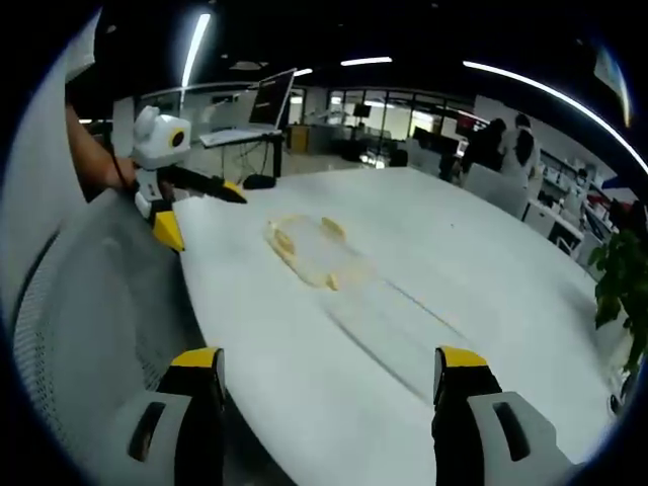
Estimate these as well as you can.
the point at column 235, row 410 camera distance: 0.140 m.
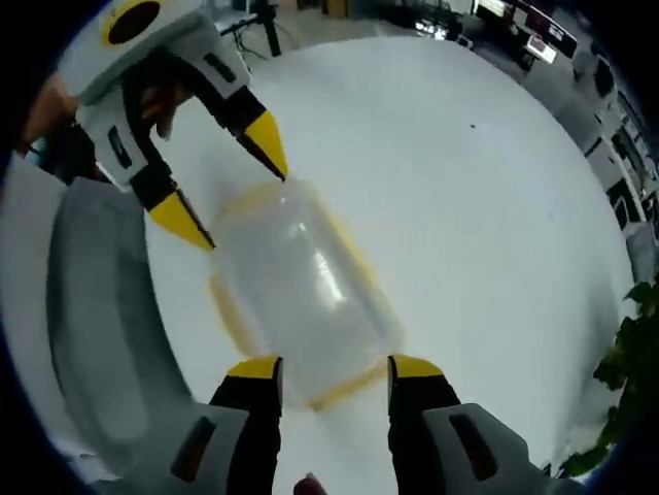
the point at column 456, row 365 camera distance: 0.190 m.
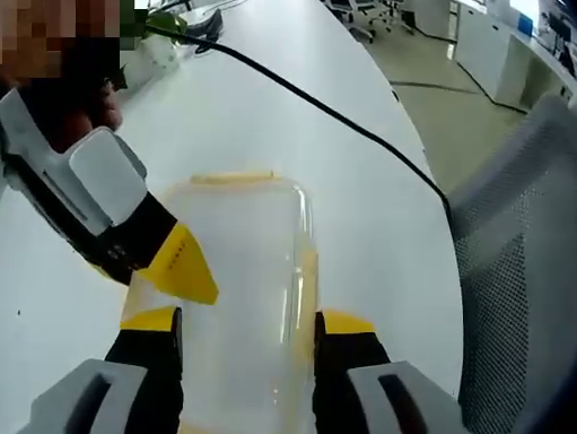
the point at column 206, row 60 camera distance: 0.453 m.
